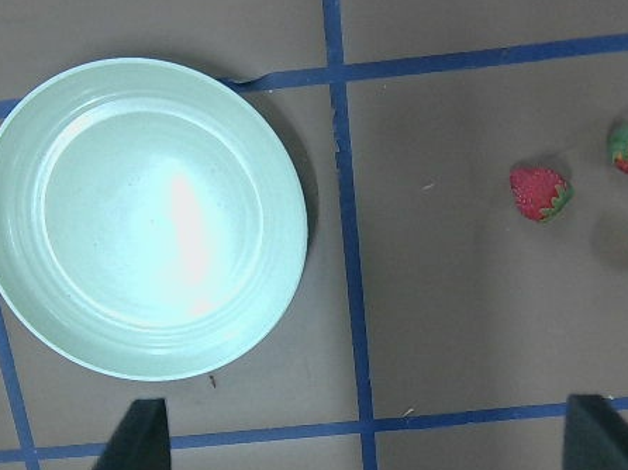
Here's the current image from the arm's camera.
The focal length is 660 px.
how far should the hand go to the side and up or down to be in front of the plate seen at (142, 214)
Use mm. Just the number. Positive means right and down.
Answer:
-126, -9
How should I move, left or right, to get my gripper in line with the strawberry seen at (542, 190)?
Answer:
right
If we only count the gripper's forward direction, how far is the plate from the fingertips? Use mm. Just the number.
Answer:
255
Give the along-axis distance from the fingertip plane to the strawberry seen at (542, 190). Use mm. Just the number.
Answer:
236
